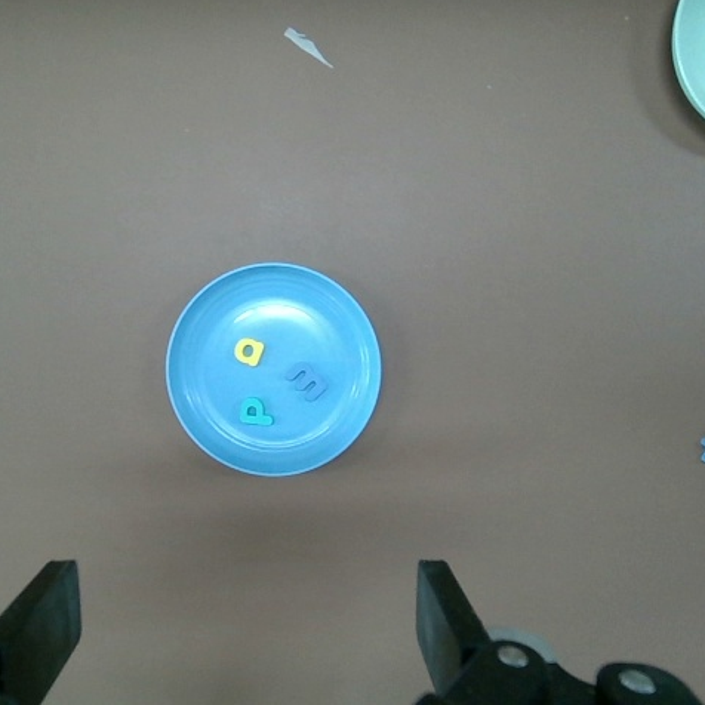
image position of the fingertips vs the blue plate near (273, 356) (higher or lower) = lower
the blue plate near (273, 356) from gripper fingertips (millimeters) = 391
